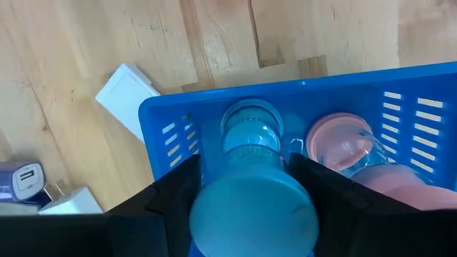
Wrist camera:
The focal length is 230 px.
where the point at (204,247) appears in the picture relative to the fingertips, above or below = below
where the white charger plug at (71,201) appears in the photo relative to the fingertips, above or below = below
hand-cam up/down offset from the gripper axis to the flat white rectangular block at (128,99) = 17 mm up
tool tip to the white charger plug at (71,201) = 162 mm
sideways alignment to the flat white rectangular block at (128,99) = 78 mm to the left
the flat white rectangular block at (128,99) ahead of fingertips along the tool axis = 59 mm
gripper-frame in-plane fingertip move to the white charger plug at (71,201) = 136 mm to the left, 67 mm down
